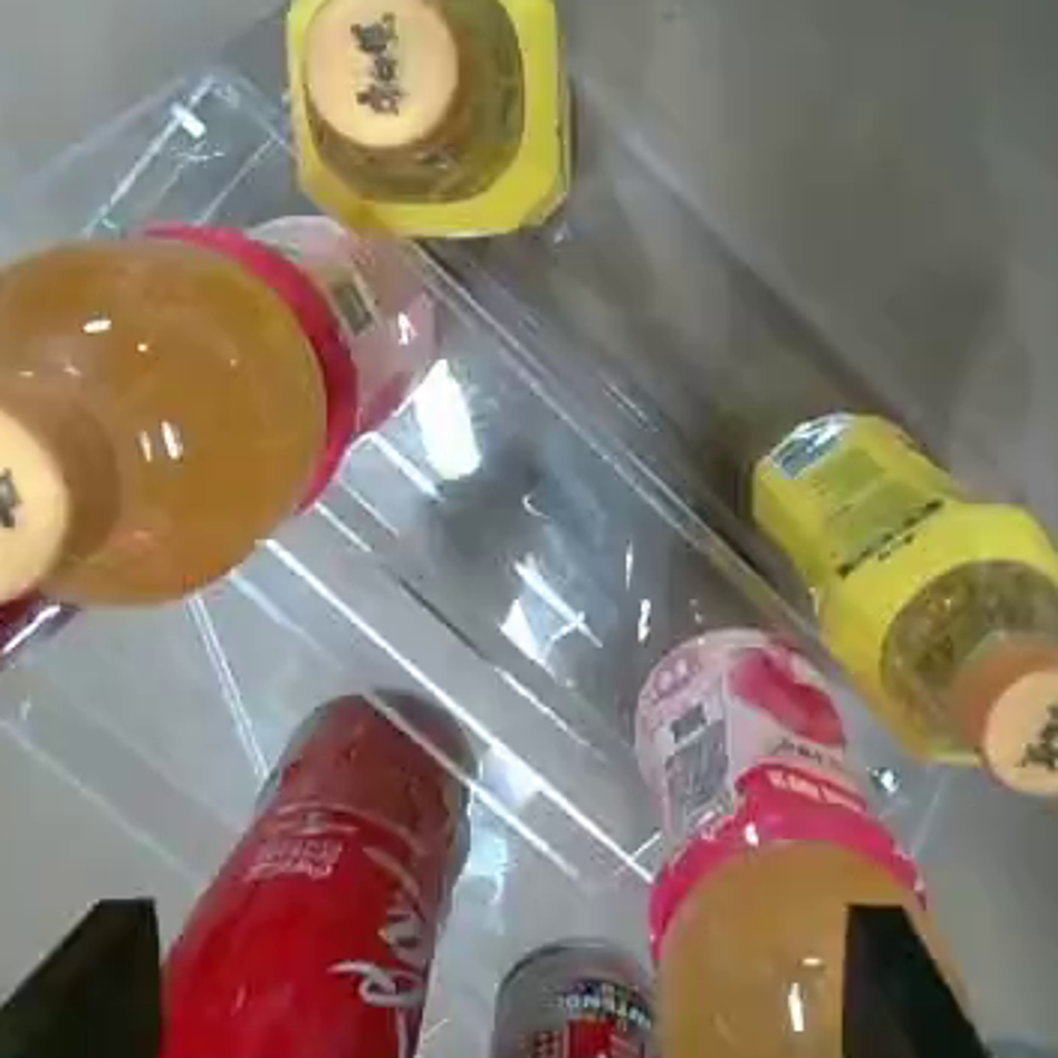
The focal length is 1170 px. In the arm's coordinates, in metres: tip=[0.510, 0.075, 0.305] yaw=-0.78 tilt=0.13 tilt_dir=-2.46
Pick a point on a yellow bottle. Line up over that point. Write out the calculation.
Yellow bottle: at (963, 624)
Going straight down, the gripper lands at: (573, 477)
Gap right in the picture ≈ 0.095 m
Gap up in the picture ≈ 0.002 m
Picture right, in the arm's axes = (cos(yaw), sin(yaw)) = (cos(-0.78), sin(-0.78)) = (0.711, -0.703)
Picture up, in the arm's axes = (-sin(yaw), cos(yaw)) = (0.703, 0.711)
Move = gap right × picture right + gap up × picture up = 0.095 × (0.711, -0.703) + 0.002 × (0.703, 0.711) = (0.069, -0.065) m
Target = tip + move = (0.510, 0.075) + (0.069, -0.065) = (0.579, 0.010) m
Distance to move = √(0.069² + (-0.065)²) = 0.095 m
Lined up before moving (within 0.02 m)? 0.095 ≥ 0.02, so no
